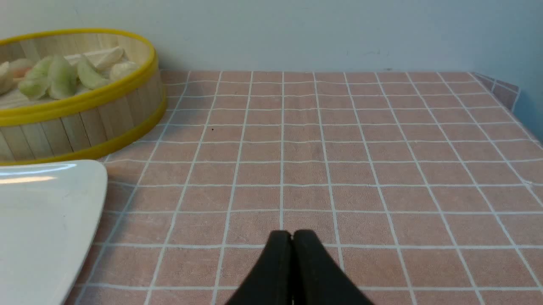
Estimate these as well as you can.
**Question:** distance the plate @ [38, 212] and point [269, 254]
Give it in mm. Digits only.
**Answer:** 326

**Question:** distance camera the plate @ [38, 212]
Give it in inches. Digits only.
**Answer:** 13.6

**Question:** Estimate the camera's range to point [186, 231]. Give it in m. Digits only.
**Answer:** 0.329

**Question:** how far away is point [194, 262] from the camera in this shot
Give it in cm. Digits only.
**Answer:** 30.3

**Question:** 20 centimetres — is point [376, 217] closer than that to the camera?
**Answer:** no

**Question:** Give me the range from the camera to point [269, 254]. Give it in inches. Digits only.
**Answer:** 3.8

